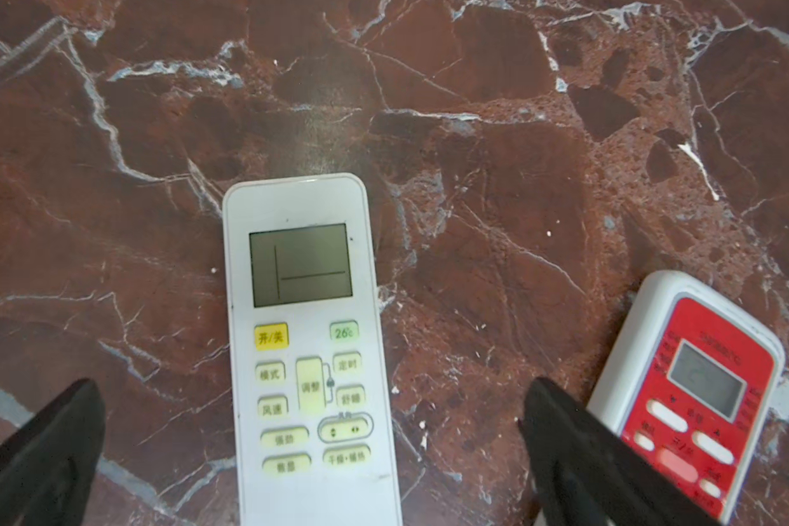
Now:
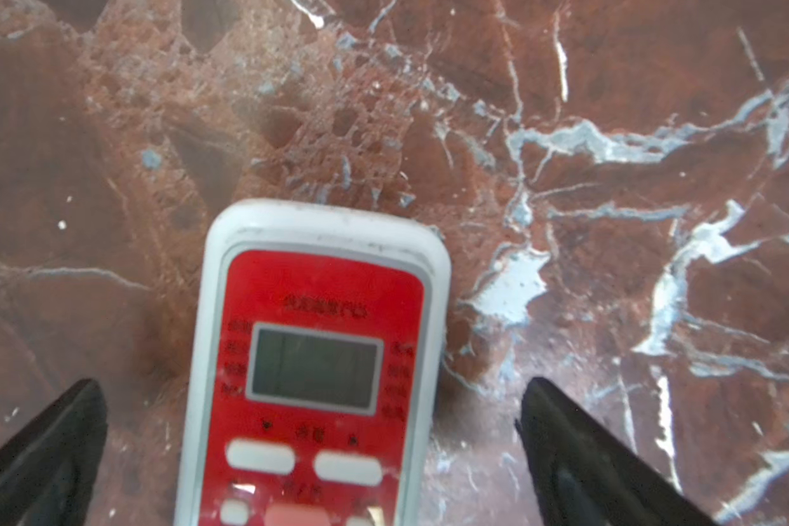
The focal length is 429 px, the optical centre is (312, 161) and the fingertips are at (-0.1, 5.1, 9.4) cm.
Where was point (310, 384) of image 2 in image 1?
[702, 388]
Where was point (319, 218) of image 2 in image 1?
[722, 300]
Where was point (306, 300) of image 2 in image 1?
[712, 340]
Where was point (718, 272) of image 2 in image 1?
out of view
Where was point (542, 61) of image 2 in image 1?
out of view
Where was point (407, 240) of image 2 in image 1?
[767, 334]
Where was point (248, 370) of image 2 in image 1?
[672, 363]
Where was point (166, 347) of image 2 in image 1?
[581, 332]
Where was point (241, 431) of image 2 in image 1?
[659, 395]
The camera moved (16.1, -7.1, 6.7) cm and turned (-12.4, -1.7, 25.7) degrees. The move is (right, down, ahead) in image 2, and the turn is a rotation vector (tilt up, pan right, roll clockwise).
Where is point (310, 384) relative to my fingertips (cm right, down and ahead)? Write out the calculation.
Same point in image 1: (702, 388)
Lens distortion: small
With the camera's turn undone = (702, 388) rotated by (12.4, 1.7, -25.7) degrees = (748, 103)
Parallax in x = 748 − 310 = 438 px
Pixels from centre = 748 − 312 = 436 px
Depth = (focal length × move right − pixels from centre × move ahead) ÷ parallax = (429 × 16.1 − 436 × 6.7) ÷ 438 = (6906.9 − 2921.2) ÷ 438 = 3985.7 ÷ 438 = 9.1 cm
Right of the camera ≈ 0.0 cm
Down from the camera ≈ 4.4 cm
From the fingertips = (right, down, depth) − fingertips = (0.0, 4.4, 9.1) − (-0.1, 5.1, 9.4) = (0.1, -0.7, -0.3) cm
Would closing now pinch that exact spot? yes
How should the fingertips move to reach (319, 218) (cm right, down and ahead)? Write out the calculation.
Same point in image 1: (722, 300)
Lens distortion: small
With the camera's turn undone = (722, 300) rotated by (12.4, 1.7, -25.7) degrees = (747, 12)
Parallax in x = 747 − 319 = 428 px
Pixels from centre = 747 − 312 = 435 px
Depth = (focal length × move right − pixels from centre × move ahead) ÷ parallax = (429 × 16.1 − 435 × 6.7) ÷ 428 = (6906.9 − 2914.5) ÷ 428 = 3992.4 ÷ 428 = 9.3 cm
Right of the camera = (x − centre x) × depth ÷ focal length = (319 − 312) × 9.3 ÷ 429 = 0.2 cm
Down from the camera = (y − centre y) × depth ÷ focal length = (218 − 161) × 9.3 ÷ 429 = 1.2 cm
From the fingertips = (right, down, depth) − fingertips = (0.2, 1.2, 9.3) − (-0.1, 5.1, 9.4) = (0.3, -3.9, -0.1) cm
Would closing now pinch that exact spot? no
